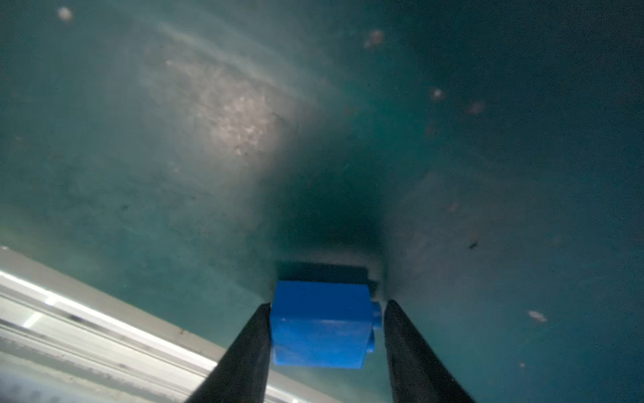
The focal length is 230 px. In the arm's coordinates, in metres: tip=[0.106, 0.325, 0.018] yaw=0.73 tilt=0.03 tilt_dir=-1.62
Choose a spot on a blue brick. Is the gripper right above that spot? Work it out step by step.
Blue brick: at (320, 324)
Spot straight below the gripper: (319, 319)
Offset right in the image ≈ 0.001 m
Offset up in the image ≈ 0.010 m (measured in the arm's xy plane; from this camera angle, the point appears below the landing spot)
Image right, in the arm's axes = (cos(yaw), sin(yaw)) = (cos(0.73), sin(0.73)) = (0.745, 0.667)
Image up, in the arm's axes = (-sin(yaw), cos(yaw)) = (-0.667, 0.745)
Move = offset right * image right + offset up * image up = 0.001 * (0.745, 0.667) + 0.010 * (-0.667, 0.745) = (-0.006, 0.008) m
New position = tip + move = (0.106, 0.325) + (-0.006, 0.008) = (0.100, 0.333) m
Distance to move = sqrt((-0.006)^2 + 0.008^2) = 0.010 m
Lined up (within 0.02 m)? 0.010 < 0.02, so yes
